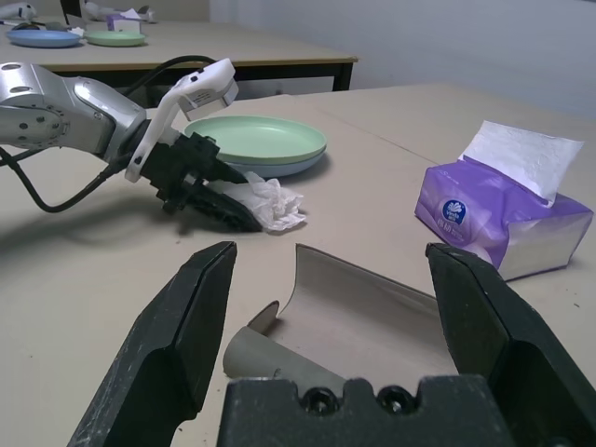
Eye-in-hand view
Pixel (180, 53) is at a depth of 1201 mm.
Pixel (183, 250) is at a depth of 316 mm.
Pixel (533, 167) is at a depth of 322 mm.
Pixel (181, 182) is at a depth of 328 mm.
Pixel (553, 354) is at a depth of 73 mm.
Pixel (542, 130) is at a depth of 768 mm.
